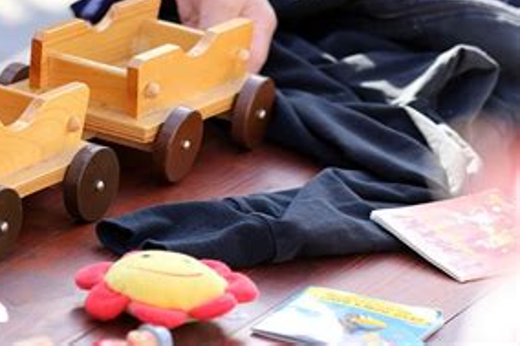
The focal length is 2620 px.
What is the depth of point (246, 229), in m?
1.911
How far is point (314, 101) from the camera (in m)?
2.176
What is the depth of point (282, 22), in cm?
231.1
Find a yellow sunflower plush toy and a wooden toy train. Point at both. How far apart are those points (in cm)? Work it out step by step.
Yellow sunflower plush toy: pixel (163, 288), depth ≈ 180.0 cm
Wooden toy train: pixel (39, 127), depth ≈ 195.3 cm
Difference in the image plane ≈ 14.0 cm
Depth difference = 195.3 − 180.0 = 15.3 cm
Distance = √(difference in the image plane² + depth difference²) = √(14.0² + 15.3²) = 20.7 cm
